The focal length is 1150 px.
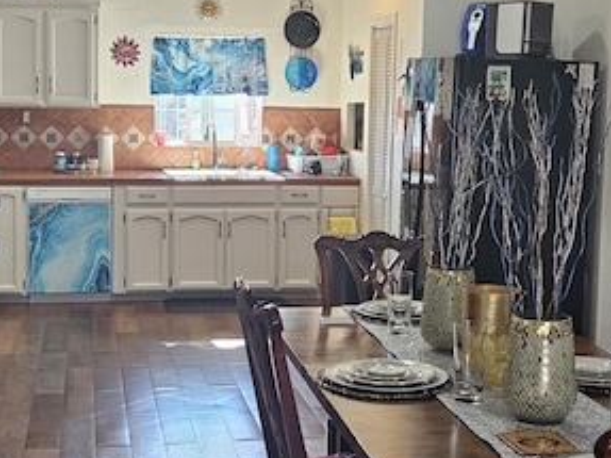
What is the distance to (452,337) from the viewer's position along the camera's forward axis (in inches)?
127

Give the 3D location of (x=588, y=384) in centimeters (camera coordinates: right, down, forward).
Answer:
(74, 41, 304)

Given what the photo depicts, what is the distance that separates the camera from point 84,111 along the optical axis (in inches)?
328

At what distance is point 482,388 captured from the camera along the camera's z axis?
9.52 ft

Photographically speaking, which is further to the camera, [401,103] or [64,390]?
[401,103]

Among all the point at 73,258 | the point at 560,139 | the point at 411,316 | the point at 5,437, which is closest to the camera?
the point at 411,316

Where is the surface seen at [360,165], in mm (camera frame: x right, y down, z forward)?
(385, -448, 8062)

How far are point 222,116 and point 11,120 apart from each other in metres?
1.56

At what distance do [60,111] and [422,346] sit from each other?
5.49m

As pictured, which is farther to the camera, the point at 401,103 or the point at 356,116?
the point at 356,116

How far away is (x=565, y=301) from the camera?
612 cm

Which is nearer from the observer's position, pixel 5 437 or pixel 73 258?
pixel 5 437

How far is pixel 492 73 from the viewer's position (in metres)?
5.87

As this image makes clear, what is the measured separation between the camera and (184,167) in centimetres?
857

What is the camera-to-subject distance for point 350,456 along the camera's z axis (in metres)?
3.27

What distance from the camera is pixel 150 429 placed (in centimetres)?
503

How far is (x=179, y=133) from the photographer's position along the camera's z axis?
8551 mm

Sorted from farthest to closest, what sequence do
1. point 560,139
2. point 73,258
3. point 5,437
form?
point 73,258, point 560,139, point 5,437

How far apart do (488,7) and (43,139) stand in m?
3.60

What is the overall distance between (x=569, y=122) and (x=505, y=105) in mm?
375

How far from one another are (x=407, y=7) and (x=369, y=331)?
147 inches

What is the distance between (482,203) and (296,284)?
8.06 ft

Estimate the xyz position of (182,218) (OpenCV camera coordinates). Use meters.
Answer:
(-0.86, -0.07, 7.91)
